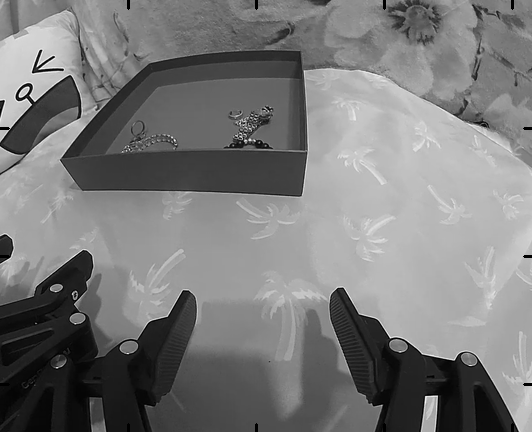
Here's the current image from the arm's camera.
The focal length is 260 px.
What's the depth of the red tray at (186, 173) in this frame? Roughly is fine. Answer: 21 centimeters
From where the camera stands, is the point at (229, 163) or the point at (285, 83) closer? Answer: the point at (229, 163)
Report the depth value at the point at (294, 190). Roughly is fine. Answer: 21 centimeters
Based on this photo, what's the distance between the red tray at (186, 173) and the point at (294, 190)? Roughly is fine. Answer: 9 centimeters
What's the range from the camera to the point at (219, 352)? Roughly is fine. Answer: 12 centimeters
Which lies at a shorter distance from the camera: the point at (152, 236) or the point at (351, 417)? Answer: the point at (351, 417)
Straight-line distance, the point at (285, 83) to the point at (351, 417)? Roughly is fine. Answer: 39 centimeters
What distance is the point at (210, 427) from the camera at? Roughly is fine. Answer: 9 centimeters
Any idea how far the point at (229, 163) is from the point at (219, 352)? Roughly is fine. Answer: 13 centimeters
